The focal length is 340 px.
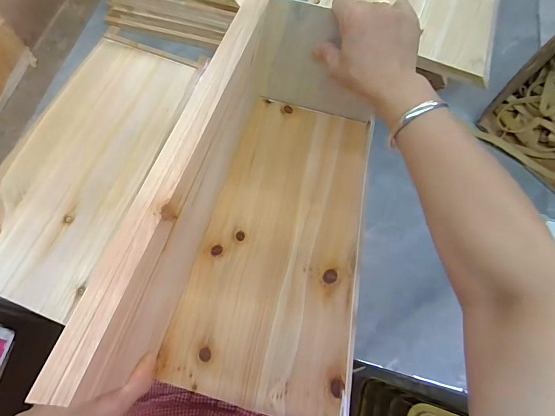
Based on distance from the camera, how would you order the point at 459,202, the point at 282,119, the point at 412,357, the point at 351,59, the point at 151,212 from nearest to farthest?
the point at 151,212 < the point at 459,202 < the point at 351,59 < the point at 412,357 < the point at 282,119

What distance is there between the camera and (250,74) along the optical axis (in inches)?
16.15

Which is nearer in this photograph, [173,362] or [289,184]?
[173,362]

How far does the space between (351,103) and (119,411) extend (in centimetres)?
48.2

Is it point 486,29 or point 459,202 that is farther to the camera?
point 486,29

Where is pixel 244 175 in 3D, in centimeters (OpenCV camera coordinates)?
(-5.0, -4.9, 49.0)

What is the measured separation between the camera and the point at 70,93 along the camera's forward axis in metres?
0.506

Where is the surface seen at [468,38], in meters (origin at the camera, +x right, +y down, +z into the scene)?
(0.252, -0.228, 0.470)

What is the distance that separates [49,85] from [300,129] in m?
0.431

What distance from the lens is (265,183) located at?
49.3 cm

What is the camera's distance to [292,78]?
1.670 ft

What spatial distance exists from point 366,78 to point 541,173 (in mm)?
398

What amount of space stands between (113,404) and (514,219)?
1.170 ft

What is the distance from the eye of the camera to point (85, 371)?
20.7 centimetres

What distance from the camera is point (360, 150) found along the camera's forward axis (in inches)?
20.86

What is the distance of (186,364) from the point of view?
41.1 centimetres

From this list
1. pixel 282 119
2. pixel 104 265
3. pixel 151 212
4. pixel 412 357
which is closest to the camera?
pixel 104 265

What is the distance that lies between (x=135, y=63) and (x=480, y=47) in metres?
0.510

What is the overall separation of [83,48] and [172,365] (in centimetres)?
53.1

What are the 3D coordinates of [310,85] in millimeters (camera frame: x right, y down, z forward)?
(48, -186, 512)

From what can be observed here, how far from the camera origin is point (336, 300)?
17.96 inches

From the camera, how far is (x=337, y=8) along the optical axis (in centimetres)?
36.5
